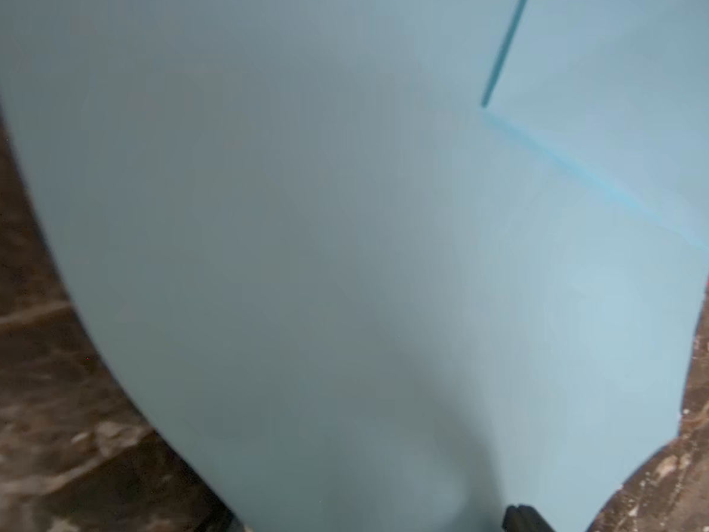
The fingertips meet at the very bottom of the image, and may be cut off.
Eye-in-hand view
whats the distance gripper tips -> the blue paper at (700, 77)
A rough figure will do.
From the end effector fingertips to the blue paper at (700, 77) it is 13cm.
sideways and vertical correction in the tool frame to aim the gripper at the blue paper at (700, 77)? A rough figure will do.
The alignment correction needed for the blue paper at (700, 77) in the gripper's own frame is 8cm to the right and 9cm up.
